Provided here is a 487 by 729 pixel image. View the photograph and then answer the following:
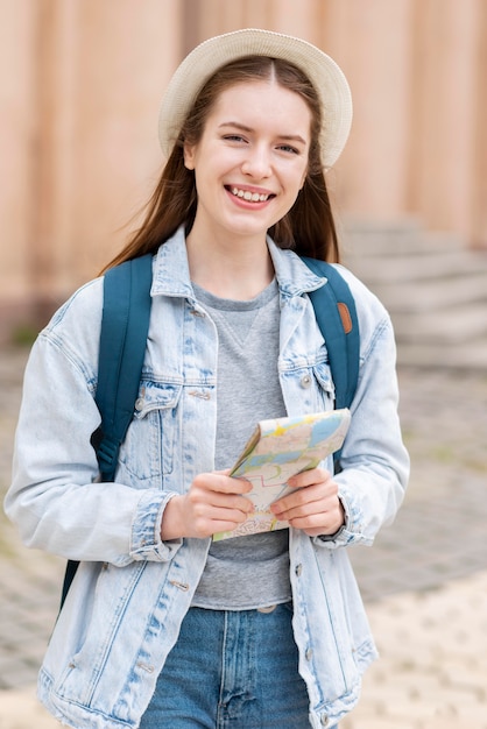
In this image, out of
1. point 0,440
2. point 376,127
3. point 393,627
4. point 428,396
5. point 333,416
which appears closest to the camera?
point 333,416

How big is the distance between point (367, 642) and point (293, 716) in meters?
0.22

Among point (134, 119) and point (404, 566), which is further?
point (134, 119)

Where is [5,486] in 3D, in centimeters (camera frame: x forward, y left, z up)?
(634, 129, -66)

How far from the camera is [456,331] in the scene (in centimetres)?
1145

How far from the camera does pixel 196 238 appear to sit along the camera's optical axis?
224 centimetres

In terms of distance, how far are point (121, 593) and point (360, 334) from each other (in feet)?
2.17

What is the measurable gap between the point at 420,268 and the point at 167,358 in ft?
37.0

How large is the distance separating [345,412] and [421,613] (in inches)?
128

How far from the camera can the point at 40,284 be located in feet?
35.8

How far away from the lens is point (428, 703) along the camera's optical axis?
4051mm

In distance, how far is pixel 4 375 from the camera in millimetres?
9391

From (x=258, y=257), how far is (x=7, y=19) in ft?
27.4

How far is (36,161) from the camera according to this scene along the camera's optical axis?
10.9 m

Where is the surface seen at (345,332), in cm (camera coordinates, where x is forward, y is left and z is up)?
(221, -19, 6)

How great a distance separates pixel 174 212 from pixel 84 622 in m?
0.80

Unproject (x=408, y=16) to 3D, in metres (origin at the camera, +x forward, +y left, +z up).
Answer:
(14.70, -2.07, 4.37)

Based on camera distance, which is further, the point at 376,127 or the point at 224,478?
the point at 376,127

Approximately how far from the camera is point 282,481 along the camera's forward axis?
6.31 ft

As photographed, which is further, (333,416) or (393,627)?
(393,627)

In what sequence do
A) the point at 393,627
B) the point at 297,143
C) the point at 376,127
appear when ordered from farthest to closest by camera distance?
1. the point at 376,127
2. the point at 393,627
3. the point at 297,143

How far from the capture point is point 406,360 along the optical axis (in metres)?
11.2

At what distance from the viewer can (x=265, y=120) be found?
2.08 meters
